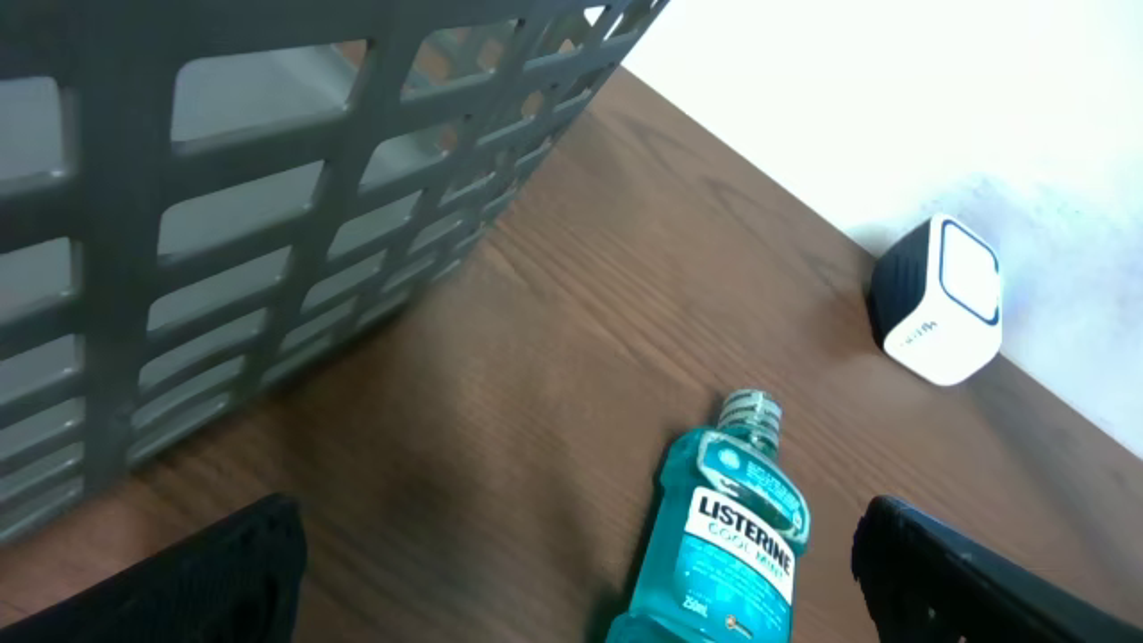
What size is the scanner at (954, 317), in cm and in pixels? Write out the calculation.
Actual size ≈ 12.3 cm
Opposite edges: (887, 250), (993, 356)
Size in pixels = √((993 − 887)² + (356 − 250)²) = 150 px
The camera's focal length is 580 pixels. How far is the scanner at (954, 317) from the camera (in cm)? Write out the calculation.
Depth = focal length × actual size ÷ size in pixels = 580 × 12.3 ÷ 150 = 47.6 cm
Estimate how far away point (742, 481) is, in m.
0.257
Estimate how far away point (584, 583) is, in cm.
23.2
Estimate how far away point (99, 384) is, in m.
0.103
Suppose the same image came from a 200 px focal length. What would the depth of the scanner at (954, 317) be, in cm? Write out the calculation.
Depth = focal length × actual size ÷ size in pixels = 200 × 12.3 ÷ 150 = 16.4 cm
